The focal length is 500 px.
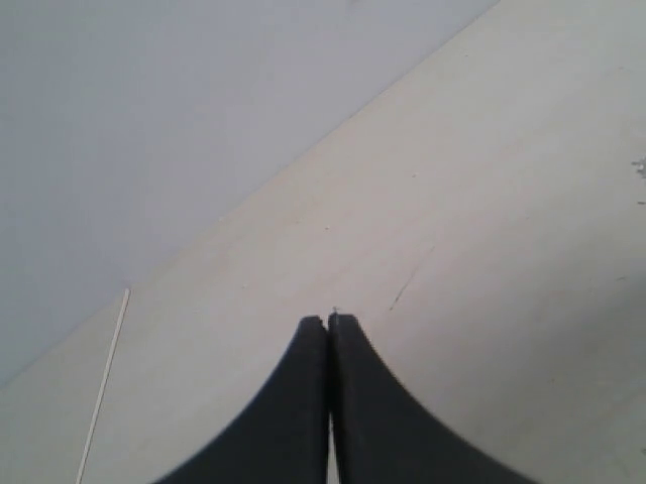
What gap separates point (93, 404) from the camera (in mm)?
560

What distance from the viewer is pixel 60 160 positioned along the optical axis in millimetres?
617

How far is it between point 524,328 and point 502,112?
0.240m

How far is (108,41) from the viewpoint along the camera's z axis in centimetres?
56.2

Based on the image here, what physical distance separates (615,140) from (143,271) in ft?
1.998

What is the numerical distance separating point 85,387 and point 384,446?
2.082ft

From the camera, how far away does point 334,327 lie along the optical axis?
0.363ft

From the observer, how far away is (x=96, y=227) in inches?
26.47

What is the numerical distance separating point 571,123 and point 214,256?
1.411ft

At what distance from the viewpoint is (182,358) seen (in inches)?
20.24

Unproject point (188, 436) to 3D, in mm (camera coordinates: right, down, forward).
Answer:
(-112, 183, 423)

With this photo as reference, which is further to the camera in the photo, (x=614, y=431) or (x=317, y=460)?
(x=614, y=431)

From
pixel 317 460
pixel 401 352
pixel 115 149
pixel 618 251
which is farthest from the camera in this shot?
pixel 115 149

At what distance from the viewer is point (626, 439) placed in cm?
22.9

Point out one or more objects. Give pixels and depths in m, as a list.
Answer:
- thin scratch (398, 297): 0.380 m

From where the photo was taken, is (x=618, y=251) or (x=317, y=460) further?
(x=618, y=251)

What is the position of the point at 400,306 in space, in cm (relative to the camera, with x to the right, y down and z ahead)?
(5.9, 6.5, 37.4)

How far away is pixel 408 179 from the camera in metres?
0.483
